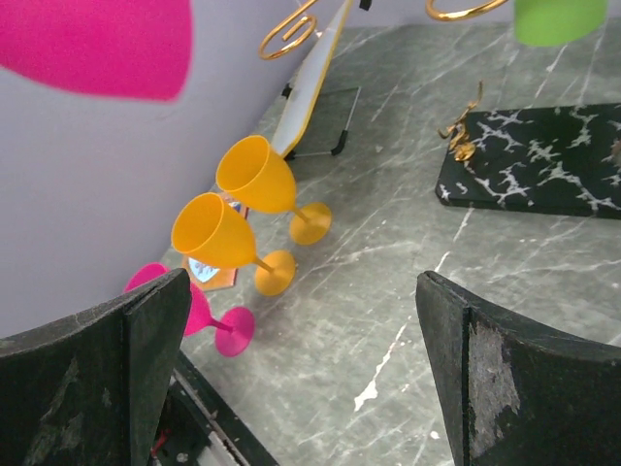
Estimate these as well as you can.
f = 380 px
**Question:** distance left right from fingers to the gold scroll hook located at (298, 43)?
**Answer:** Left: 0.012 m.

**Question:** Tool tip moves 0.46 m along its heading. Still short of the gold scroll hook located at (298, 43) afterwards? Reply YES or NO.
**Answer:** NO.

